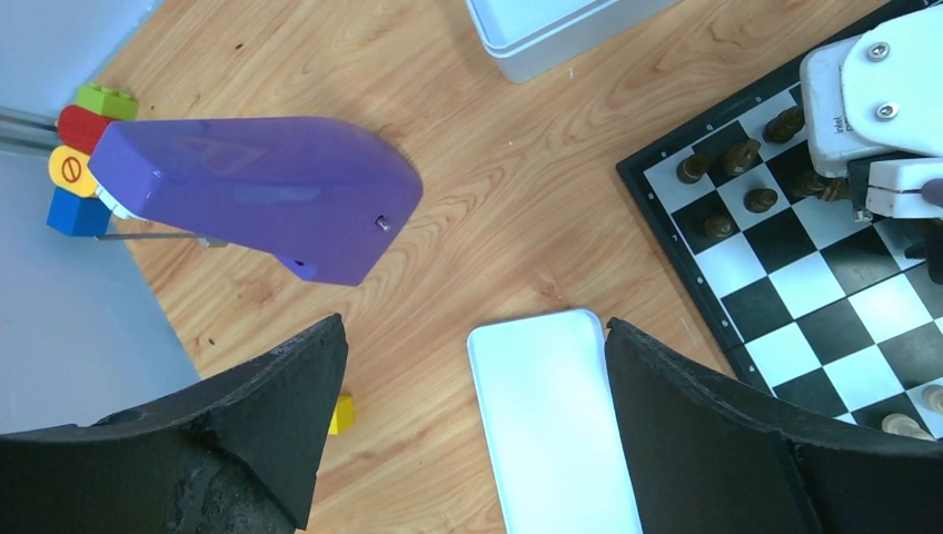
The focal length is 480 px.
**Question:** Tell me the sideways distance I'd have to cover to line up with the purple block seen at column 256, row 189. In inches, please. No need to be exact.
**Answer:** Left 4 inches.

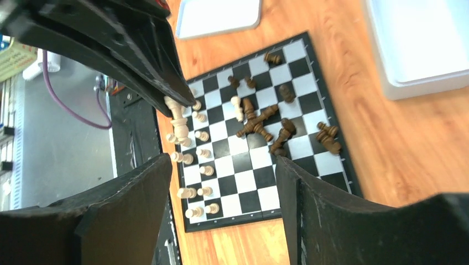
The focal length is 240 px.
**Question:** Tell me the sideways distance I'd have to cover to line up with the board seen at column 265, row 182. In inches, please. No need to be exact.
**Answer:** Right 2 inches.

